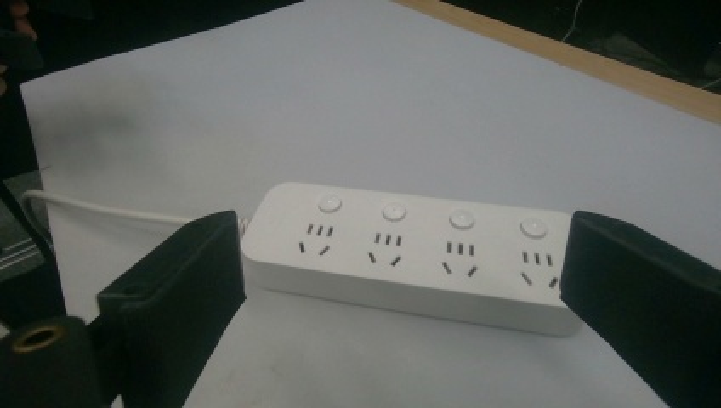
how far away is the power strip seen at (407, 250) from the camera in this shot 21.4 centimetres
So how far away from us is the point at (351, 186) in this picture? 30.0 centimetres
Camera distance of the point at (517, 102)? 37.8 centimetres
